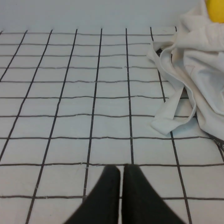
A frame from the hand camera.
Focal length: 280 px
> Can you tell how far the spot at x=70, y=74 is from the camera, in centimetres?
Roughly 41.5 centimetres.
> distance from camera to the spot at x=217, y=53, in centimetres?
That's 29.3 centimetres.
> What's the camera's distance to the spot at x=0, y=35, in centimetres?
Close to 51.3 centimetres.
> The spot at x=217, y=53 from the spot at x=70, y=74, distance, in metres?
About 0.209 metres, straight-line.
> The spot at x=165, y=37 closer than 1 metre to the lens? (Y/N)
Y
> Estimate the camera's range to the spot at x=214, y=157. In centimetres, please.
Estimated at 29.4 centimetres.
